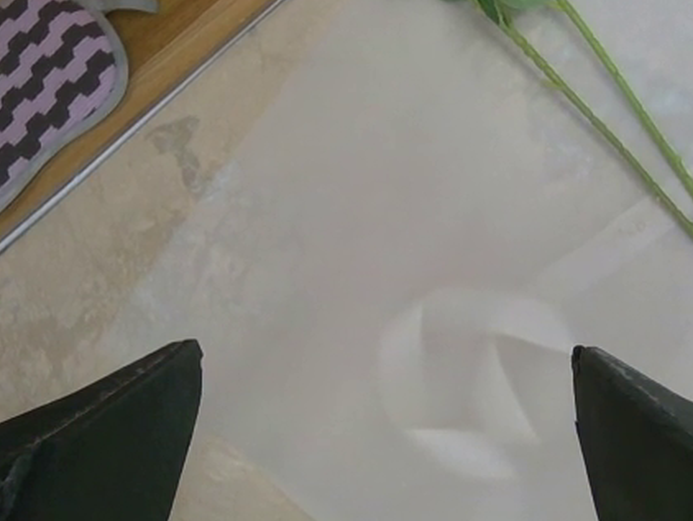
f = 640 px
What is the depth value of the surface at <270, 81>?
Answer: Approx. 40.1 centimetres
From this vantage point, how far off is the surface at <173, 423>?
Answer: Approx. 13.7 centimetres
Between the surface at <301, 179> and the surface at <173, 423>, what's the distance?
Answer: Approx. 27.0 centimetres
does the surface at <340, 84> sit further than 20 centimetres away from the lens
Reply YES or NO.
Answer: YES
